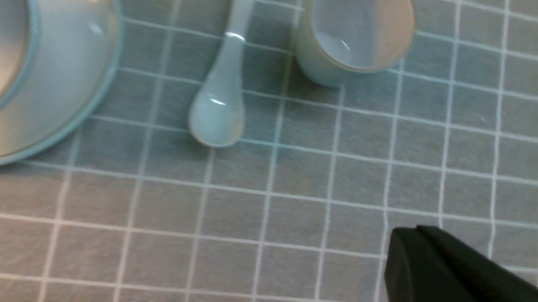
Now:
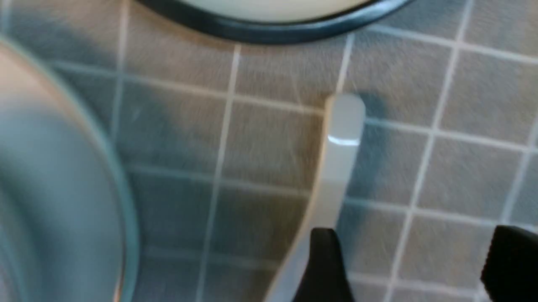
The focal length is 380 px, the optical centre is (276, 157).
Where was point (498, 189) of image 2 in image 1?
[334, 42]
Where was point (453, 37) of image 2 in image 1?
out of view
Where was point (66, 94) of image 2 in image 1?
out of view
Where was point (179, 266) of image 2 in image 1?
[138, 85]
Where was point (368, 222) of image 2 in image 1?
[260, 60]
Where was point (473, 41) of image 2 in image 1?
out of view
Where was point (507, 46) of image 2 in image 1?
out of view
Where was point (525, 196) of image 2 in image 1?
[351, 47]
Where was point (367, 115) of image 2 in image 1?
out of view
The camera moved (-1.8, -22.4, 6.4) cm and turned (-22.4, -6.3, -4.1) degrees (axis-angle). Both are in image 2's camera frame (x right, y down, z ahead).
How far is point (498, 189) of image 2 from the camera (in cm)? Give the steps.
Same point in image 1: (334, 42)
Lens distortion: small
Corrected for the turn = (334, 42) rotated by (22.4, 6.3, 4.1) degrees = (414, -152)
Shift in y = -152 − 189 = -341 px
Pixels from centre = -152 − 157 = -309 px
Depth = (focal length × move down − pixels from centre × move ahead) ÷ shift = (380 × (-22.4) − (-309) × 6.4) ÷ (-341) = (-8512 − (-1977.6)) ÷ (-341) = -6534.4 ÷ (-341) = 19.2 cm
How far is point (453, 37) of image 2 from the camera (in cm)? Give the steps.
Same point in image 1: out of view, so can't triangulate
Estimated depth ≈ 17.1 cm
